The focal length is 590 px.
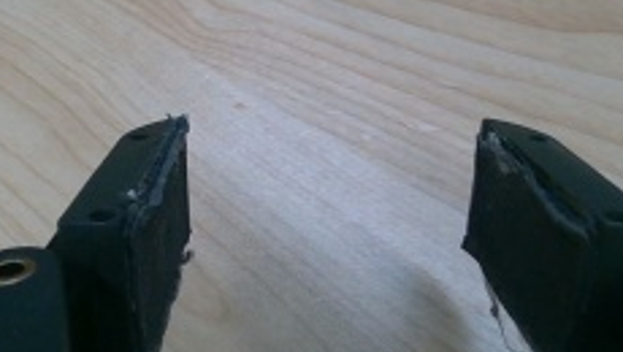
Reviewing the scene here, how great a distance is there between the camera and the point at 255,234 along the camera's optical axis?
0.127m

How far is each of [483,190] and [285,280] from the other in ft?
0.150

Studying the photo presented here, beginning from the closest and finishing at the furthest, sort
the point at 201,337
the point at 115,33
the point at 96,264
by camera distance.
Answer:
1. the point at 96,264
2. the point at 201,337
3. the point at 115,33

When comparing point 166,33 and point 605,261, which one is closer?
point 605,261

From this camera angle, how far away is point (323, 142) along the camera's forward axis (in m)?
0.139

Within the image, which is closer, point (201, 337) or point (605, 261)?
point (605, 261)

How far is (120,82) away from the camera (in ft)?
0.488

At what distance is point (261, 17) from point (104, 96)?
0.048 m

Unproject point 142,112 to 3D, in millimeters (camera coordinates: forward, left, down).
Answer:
(144, 42, -16)

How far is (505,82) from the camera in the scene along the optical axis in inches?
5.83

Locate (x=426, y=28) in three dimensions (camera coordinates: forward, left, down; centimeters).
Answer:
(15.8, -3.1, -4.0)

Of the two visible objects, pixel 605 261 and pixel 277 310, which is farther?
pixel 277 310

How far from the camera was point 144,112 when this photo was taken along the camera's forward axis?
0.471ft

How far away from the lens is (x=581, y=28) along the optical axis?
158 mm

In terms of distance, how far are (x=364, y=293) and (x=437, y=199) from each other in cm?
2.8

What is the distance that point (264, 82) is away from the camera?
0.149m

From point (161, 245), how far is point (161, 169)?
0.011 metres

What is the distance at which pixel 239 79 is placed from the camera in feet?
0.489

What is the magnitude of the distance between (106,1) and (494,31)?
109 millimetres

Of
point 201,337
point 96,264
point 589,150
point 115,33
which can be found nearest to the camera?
point 96,264

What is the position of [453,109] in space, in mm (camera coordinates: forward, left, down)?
(144, -34, -16)

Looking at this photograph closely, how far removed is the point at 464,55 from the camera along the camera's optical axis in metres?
0.153

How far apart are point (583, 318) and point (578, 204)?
0.044 ft
